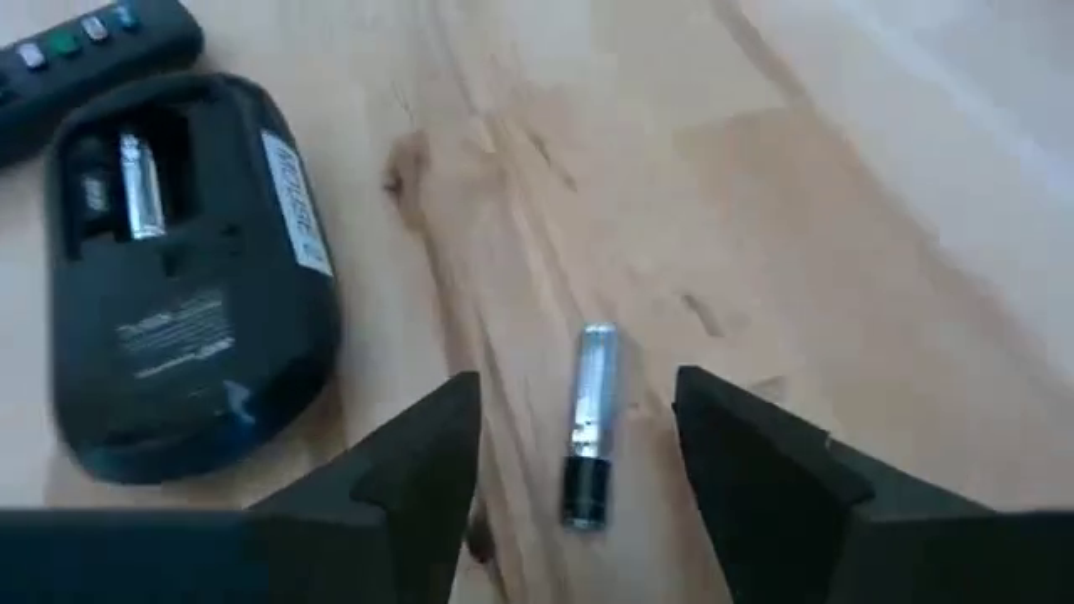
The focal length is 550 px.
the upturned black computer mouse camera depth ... 12.0 centimetres
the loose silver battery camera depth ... 12.0 centimetres
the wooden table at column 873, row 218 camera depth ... 14.9 centimetres
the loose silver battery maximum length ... 4.7 centimetres
